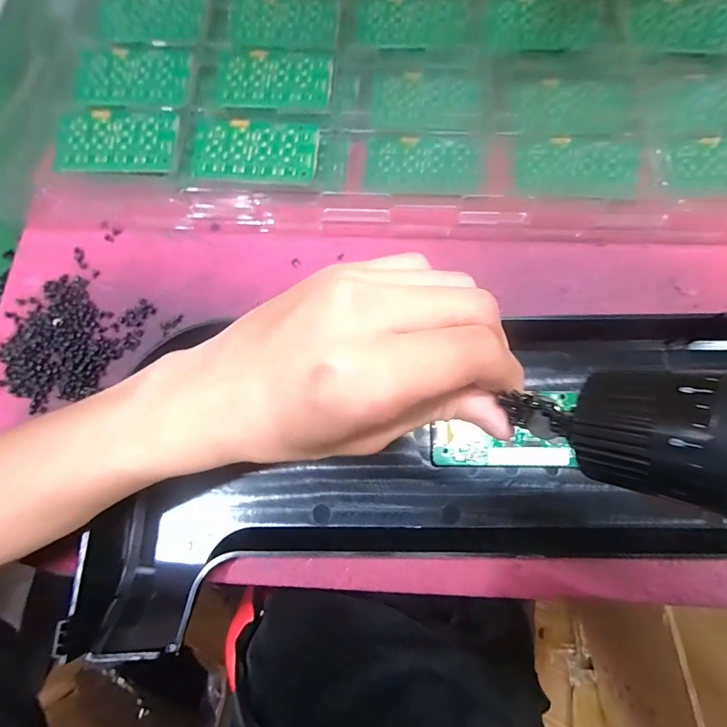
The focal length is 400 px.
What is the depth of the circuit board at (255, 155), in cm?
29.9
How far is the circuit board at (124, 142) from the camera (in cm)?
30.2
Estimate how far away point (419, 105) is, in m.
0.327
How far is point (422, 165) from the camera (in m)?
0.311
